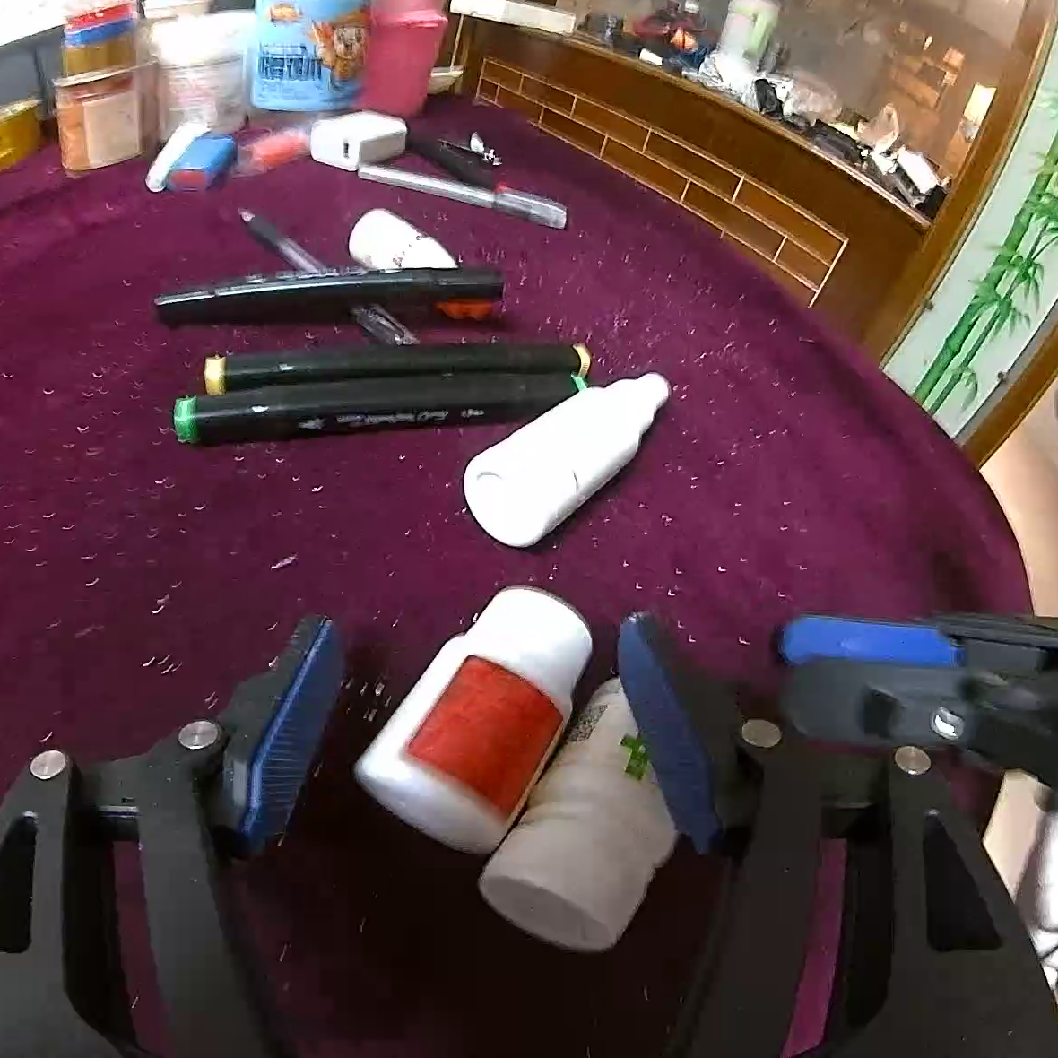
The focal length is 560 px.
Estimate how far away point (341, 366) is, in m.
0.19
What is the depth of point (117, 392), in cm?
17.8
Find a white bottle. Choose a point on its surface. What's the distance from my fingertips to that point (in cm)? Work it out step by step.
Where the fingertips would meet: pixel (477, 627), depth ≈ 13.1 cm
White bottle: pixel (528, 481), depth ≈ 15.5 cm
Ahead = object depth − fingertip depth = 15.5 − 13.1 = 2.4 cm
Right of the fingertips ≈ 1.4 cm
Down from the fingertips ≈ -3.5 cm
Straight-line distance = √(ahead² + right² + down²) = √(2.4² + 1.4² + (-3.5)²) = 4.5 cm
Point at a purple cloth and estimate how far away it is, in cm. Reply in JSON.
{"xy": [49, 574], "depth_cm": 12.8}
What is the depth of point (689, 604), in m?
0.17
